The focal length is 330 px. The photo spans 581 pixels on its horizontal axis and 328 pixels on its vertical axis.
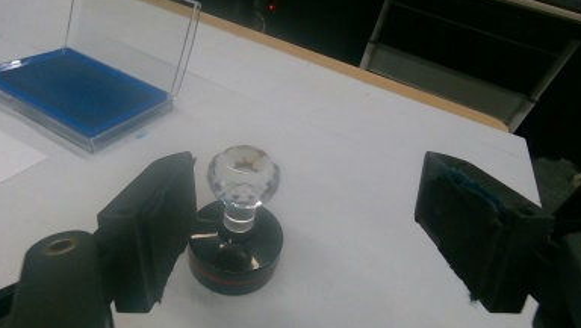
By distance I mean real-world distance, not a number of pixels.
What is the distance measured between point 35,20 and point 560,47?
1.687m

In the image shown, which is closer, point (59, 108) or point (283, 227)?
point (283, 227)

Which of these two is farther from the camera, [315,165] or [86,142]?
[315,165]

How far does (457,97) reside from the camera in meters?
1.616

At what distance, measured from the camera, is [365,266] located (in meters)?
0.211

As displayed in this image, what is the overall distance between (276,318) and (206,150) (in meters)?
0.144

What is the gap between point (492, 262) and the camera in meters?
0.075

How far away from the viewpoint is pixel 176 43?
0.303 meters

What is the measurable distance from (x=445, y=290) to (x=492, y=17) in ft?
5.085

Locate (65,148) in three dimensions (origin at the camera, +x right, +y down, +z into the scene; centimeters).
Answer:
(-16.4, -1.1, 23.4)

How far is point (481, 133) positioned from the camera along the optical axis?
0.393 m

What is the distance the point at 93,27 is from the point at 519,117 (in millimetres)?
1711

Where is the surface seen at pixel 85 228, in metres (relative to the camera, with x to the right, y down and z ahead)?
(-0.120, 0.038, 0.188)

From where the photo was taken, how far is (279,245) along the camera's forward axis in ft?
0.594

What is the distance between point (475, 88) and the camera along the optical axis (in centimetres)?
155.9

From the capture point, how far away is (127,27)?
305mm

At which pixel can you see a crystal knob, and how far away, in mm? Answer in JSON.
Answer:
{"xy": [236, 225], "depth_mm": 165}

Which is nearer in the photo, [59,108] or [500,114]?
[59,108]
